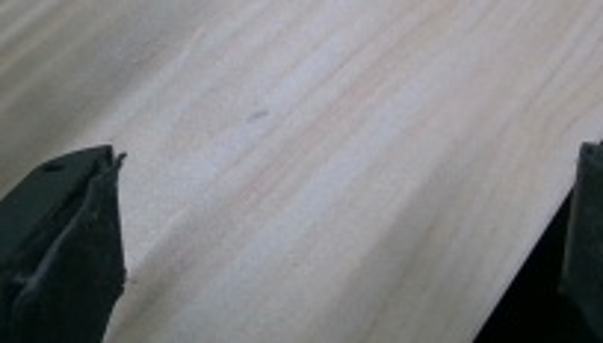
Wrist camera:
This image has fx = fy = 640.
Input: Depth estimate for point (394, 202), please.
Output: 12.6 cm
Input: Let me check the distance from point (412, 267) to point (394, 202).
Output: 1.3 cm
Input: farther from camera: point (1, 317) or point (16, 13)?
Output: Point (16, 13)
